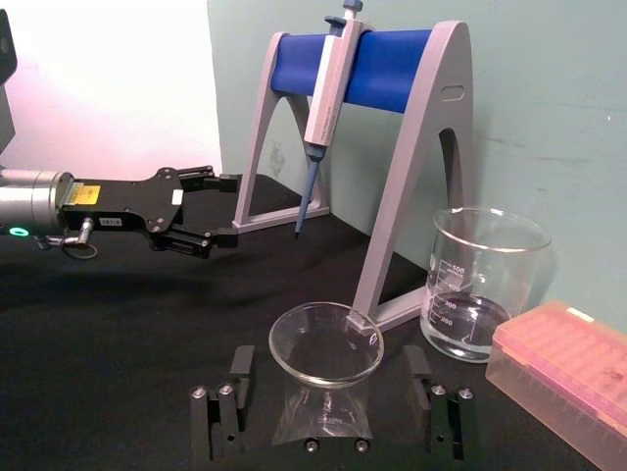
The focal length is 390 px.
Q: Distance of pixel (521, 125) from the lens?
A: 0.350 m
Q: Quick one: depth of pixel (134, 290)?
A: 0.432 m
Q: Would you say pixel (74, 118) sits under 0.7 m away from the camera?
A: No
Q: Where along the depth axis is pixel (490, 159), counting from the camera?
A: 0.385 m
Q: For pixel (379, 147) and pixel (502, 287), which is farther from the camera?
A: Pixel (379, 147)
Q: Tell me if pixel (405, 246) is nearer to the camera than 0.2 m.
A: No
